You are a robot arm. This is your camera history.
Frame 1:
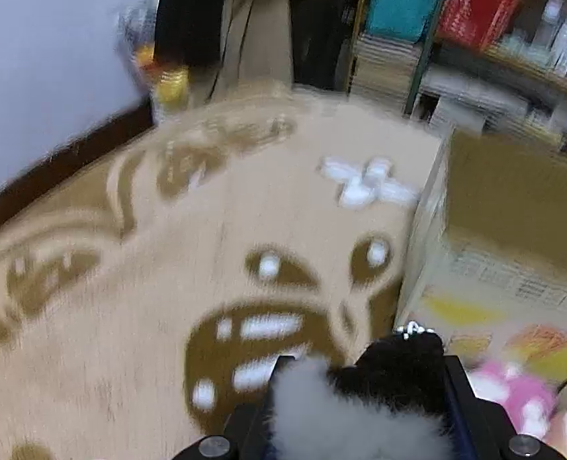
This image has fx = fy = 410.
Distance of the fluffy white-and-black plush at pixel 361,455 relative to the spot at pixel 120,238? 0.330 meters
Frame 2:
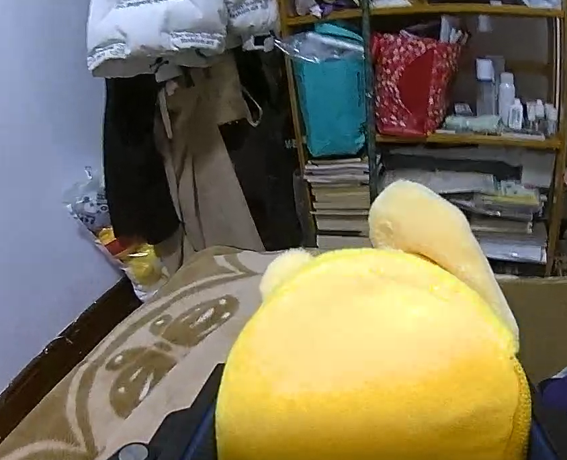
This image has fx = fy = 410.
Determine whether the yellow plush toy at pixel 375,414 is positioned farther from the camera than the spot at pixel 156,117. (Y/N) N
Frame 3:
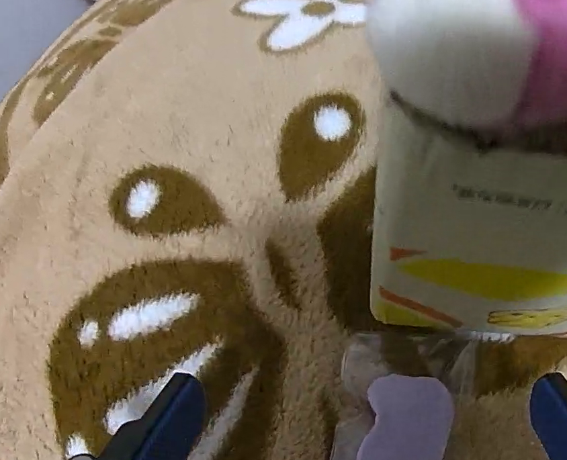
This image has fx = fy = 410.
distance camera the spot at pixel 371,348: 0.142 meters
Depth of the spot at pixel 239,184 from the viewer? 0.178 meters
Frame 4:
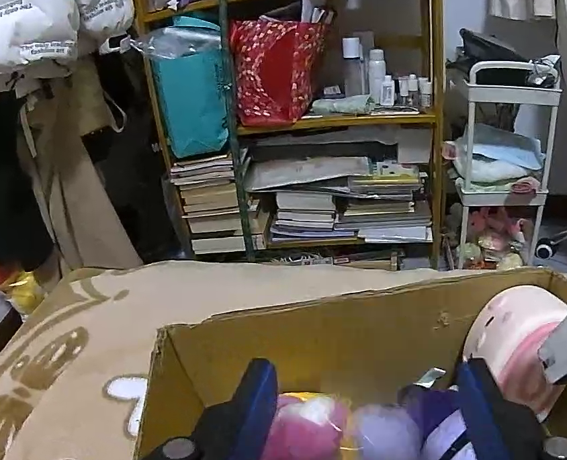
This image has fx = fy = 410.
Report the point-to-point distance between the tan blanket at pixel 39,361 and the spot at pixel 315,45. 0.823 meters
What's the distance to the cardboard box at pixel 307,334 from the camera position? 0.230 meters
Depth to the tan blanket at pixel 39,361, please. 0.394 meters
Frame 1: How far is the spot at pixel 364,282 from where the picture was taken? 0.316 meters
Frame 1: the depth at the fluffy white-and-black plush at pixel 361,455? 0.080 meters
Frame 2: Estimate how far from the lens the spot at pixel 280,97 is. 1.183 meters
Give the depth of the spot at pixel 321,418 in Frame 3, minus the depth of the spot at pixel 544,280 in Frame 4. -0.084 meters
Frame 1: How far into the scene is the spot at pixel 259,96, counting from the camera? 0.591 meters
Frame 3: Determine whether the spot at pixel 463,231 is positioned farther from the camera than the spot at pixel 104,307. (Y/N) N
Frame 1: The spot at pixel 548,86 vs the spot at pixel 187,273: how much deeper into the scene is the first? 0.584 meters
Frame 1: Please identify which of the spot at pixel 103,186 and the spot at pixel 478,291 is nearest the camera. The spot at pixel 478,291
